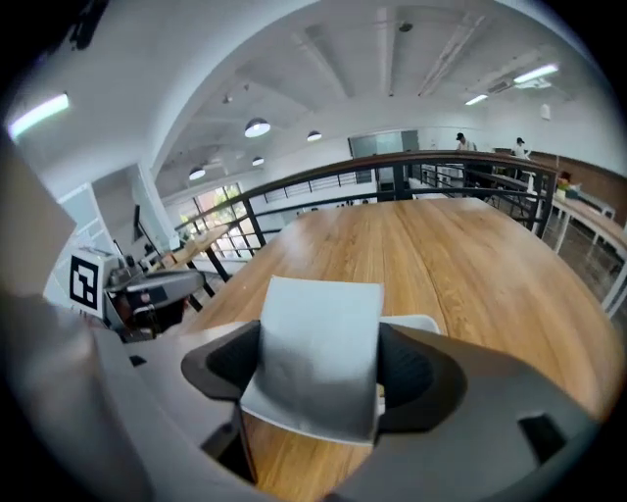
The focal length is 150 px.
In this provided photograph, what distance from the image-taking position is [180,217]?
438.4 cm

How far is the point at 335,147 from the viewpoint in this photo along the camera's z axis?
5650 millimetres

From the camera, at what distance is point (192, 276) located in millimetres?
159

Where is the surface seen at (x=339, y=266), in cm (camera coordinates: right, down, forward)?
(5.8, 3.6, 35.7)

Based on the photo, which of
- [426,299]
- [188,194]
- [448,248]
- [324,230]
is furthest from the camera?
[188,194]

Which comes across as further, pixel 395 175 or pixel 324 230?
pixel 395 175

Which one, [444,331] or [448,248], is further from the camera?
[448,248]

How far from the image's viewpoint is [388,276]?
0.935 ft

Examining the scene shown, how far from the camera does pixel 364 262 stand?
0.344 metres

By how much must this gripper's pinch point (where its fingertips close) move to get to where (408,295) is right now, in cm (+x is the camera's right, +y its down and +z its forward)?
(17.0, 2.5, 12.4)

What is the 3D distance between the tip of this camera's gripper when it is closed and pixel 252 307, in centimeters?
25.0

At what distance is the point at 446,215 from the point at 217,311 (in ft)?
2.599

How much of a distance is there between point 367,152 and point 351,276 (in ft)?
23.566

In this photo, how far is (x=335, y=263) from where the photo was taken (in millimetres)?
372

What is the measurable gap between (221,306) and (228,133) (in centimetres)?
592.1

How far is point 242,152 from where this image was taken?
4.870 m

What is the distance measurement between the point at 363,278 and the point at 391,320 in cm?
14.9

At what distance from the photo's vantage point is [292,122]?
447.8 centimetres

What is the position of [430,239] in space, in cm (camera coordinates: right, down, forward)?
(31.2, -3.2, 34.2)

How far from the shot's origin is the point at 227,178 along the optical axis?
5357 mm

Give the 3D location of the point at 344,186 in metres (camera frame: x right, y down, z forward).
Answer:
(1.311, -2.944, 6.356)

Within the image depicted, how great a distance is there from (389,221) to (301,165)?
712.3 cm

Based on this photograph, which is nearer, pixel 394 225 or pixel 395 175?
pixel 394 225

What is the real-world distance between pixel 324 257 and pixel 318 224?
0.276 meters

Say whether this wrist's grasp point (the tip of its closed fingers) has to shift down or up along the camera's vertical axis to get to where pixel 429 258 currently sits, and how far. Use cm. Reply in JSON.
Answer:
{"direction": "up", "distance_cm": 3.7}

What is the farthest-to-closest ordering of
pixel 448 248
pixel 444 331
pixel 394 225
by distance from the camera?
pixel 394 225, pixel 448 248, pixel 444 331

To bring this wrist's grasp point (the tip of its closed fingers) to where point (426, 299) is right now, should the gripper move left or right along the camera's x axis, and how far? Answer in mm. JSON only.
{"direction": "right", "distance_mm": 195}
